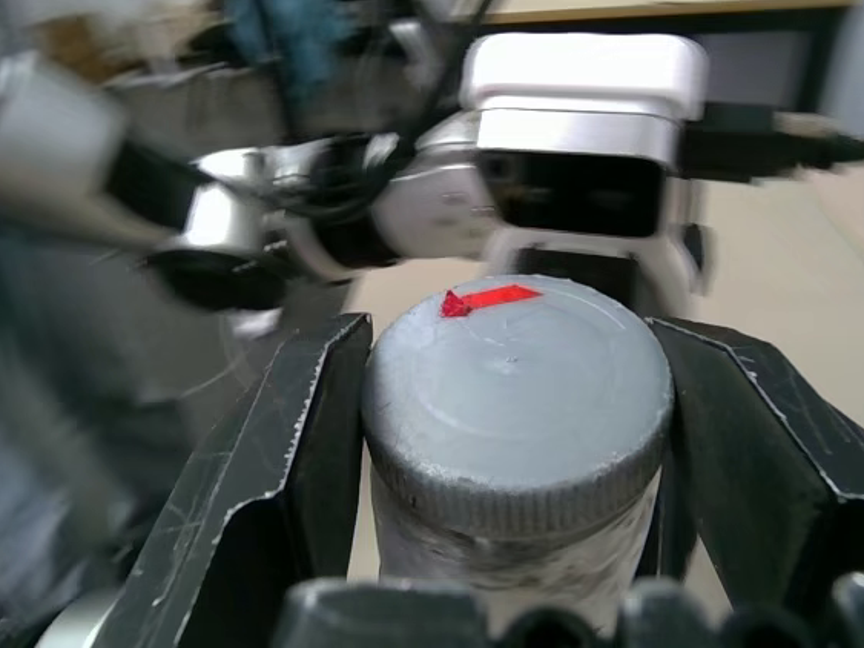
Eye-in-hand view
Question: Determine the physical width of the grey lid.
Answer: about 4.2 cm

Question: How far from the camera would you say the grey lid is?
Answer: about 8.7 cm

